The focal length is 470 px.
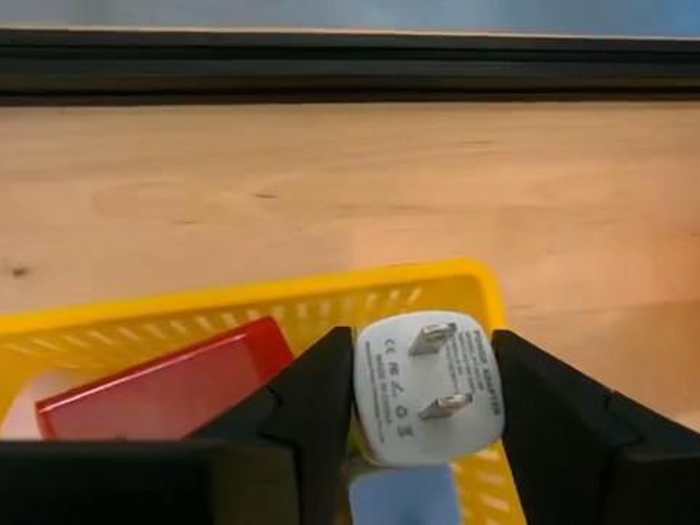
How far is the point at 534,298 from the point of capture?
19.3cm

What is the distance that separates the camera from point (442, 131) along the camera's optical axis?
0.207 m

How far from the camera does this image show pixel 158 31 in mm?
192

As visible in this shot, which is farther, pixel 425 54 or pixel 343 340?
pixel 425 54

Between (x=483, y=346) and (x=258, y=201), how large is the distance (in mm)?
124

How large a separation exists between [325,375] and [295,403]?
12 millimetres

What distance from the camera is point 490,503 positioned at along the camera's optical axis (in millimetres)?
139

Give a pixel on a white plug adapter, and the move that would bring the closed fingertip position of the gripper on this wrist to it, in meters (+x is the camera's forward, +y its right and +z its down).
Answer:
[428,387], offset (-0.020, -0.001, 0.003)

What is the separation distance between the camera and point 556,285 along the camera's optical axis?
0.196 metres

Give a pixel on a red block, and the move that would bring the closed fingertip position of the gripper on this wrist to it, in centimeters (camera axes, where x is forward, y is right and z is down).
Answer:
(166,393), offset (0.1, -5.8, 1.0)

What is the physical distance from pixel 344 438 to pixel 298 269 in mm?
104

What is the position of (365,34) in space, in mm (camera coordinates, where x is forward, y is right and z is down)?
(200, 7, -97)

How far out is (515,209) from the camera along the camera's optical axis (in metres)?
0.202

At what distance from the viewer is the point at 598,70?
211 mm

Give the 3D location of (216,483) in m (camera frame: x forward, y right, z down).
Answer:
(0.038, -0.011, 0.018)

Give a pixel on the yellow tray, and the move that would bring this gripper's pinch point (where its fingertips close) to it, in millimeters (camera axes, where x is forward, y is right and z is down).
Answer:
(197, 328), offset (22, -58, -2)

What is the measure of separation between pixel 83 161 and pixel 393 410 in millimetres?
166

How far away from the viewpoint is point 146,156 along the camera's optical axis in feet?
0.629

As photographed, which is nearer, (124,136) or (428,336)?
(428,336)

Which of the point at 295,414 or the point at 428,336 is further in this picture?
the point at 428,336
